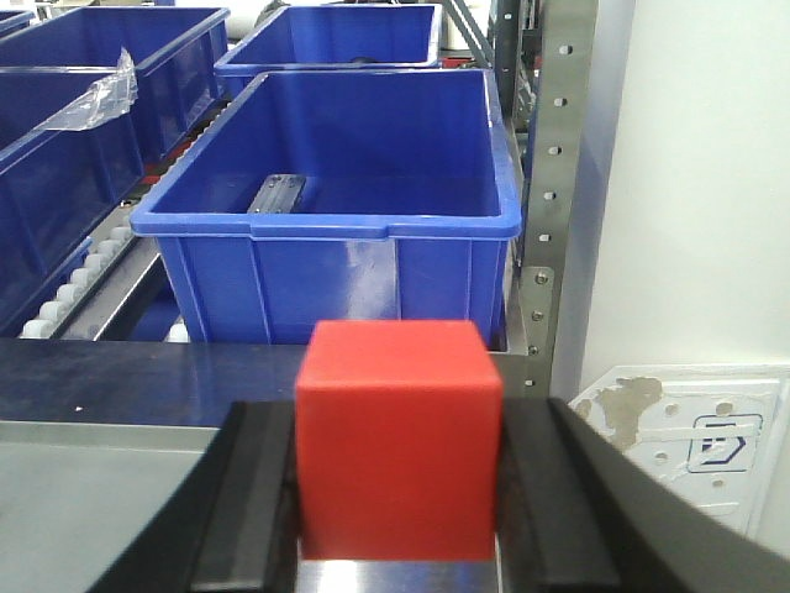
Judging by the image, how wide do you think the red block at column 399, row 398 is? No need to be exact.
Answer: Approx. 3 centimetres.
How far away from the viewer does the red block at column 399, row 398 sit? No need to be exact.
Answer: Approx. 9 centimetres.
Distance, the red block at column 399, row 398 to the deep blue bin at column 303, row 37? No need to be exact.
Answer: Approx. 132 centimetres.
